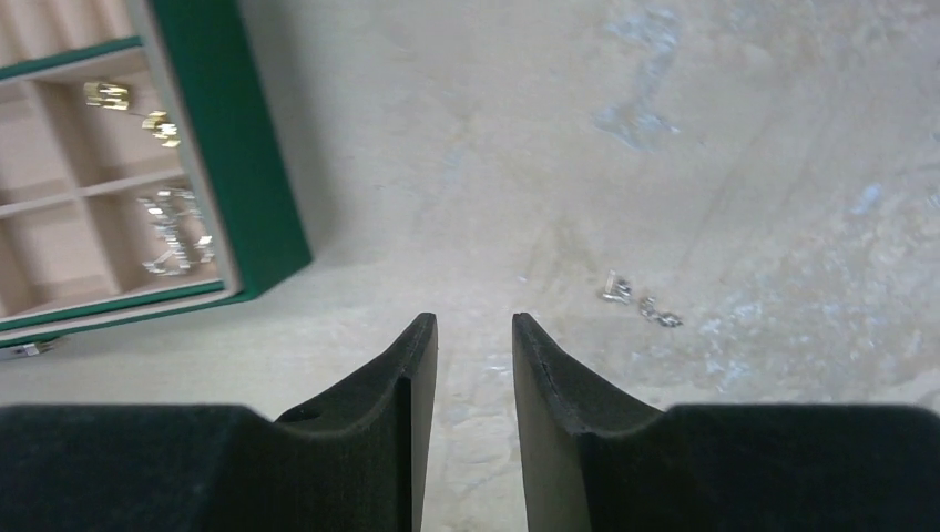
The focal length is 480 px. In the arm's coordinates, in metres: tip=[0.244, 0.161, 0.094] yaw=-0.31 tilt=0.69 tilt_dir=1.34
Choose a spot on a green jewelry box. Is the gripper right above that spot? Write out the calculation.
Green jewelry box: at (87, 163)
Spot straight below the gripper: (487, 268)
Error right in the picture ~ -0.149 m
Error up in the picture ~ 0.050 m
Picture right, in the arm's axes = (cos(yaw), sin(yaw)) = (cos(-0.31), sin(-0.31)) = (0.952, -0.305)
Picture up, in the arm's axes = (-sin(yaw), cos(yaw)) = (0.305, 0.952)
Move = error right * picture right + error up * picture up = -0.149 * (0.952, -0.305) + 0.050 * (0.305, 0.952) = (-0.127, 0.093) m
Goal = tip + move = (0.244, 0.161) + (-0.127, 0.093) = (0.117, 0.254) m
Distance to move = sqrt((-0.127)**2 + 0.093**2) = 0.157 m
Lined up (within 0.02 m)? 0.157 >= 0.02, so no
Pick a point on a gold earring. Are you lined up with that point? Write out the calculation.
Gold earring: at (105, 94)
Spot straight below the gripper: (487, 268)
Error right in the picture ~ -0.138 m
Error up in the picture ~ 0.074 m
Picture right, in the arm's axes = (cos(yaw), sin(yaw)) = (cos(-0.31), sin(-0.31)) = (0.952, -0.305)
Picture up, in the arm's axes = (-sin(yaw), cos(yaw)) = (0.305, 0.952)
Move = error right * picture right + error up * picture up = -0.138 * (0.952, -0.305) + 0.074 * (0.305, 0.952) = (-0.109, 0.113) m
Goal = tip + move = (0.244, 0.161) + (-0.109, 0.113) = (0.135, 0.274) m
Distance to move = sqrt((-0.109)**2 + 0.113**2) = 0.157 m
Lined up (within 0.02 m)? 0.157 >= 0.02, so no
